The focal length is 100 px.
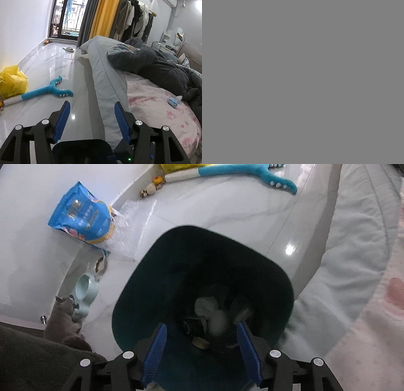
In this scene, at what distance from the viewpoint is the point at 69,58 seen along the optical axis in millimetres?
1415

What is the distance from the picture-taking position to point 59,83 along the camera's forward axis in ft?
3.000

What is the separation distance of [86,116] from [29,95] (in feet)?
1.607

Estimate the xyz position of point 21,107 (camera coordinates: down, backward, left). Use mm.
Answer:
(204, -551, 603)

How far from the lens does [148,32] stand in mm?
1789

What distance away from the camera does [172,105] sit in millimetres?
355

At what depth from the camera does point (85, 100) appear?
0.842 m

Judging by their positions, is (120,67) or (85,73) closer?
(120,67)

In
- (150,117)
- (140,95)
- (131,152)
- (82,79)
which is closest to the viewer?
(131,152)

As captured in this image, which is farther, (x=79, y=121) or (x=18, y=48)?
(x=18, y=48)

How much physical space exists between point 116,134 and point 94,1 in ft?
6.537

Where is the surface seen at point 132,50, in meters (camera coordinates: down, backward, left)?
(-0.160, -0.479, -0.165)

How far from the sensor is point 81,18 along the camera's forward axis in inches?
102.18

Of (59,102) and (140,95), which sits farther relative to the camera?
(59,102)

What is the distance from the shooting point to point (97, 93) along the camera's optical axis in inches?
25.33

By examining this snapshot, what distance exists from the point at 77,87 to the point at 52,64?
51.8 cm

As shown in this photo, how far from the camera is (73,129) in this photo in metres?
0.593

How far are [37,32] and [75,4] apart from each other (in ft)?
6.294

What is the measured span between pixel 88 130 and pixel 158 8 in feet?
9.697

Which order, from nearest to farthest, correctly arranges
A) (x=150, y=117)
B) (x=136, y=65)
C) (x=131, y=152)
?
(x=131, y=152) < (x=150, y=117) < (x=136, y=65)

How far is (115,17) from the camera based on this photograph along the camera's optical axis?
167.8cm

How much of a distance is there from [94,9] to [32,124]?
6.422 feet

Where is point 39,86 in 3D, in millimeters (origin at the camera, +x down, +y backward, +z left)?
(45, -793, 572)
